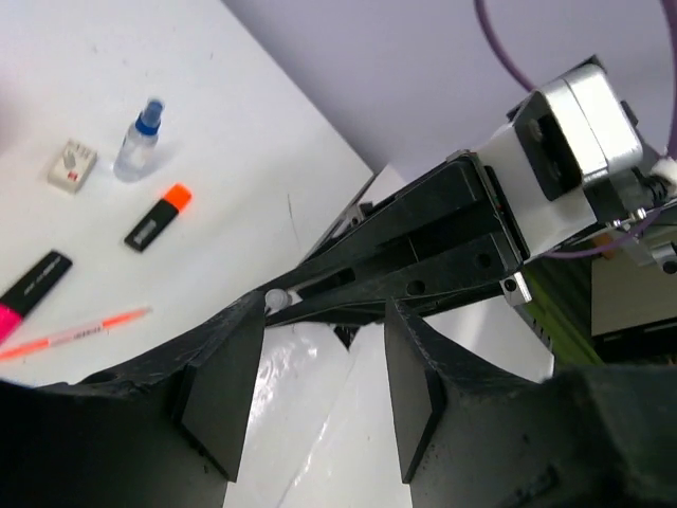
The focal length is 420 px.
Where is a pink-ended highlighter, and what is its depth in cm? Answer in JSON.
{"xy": [24, 295], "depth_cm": 38.5}
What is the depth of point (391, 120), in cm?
78.6
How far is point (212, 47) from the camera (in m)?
0.68
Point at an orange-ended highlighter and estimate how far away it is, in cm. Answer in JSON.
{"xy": [177, 196], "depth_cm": 52.0}
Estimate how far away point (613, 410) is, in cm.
3.3
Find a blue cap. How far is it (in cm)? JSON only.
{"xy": [146, 124], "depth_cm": 42.9}
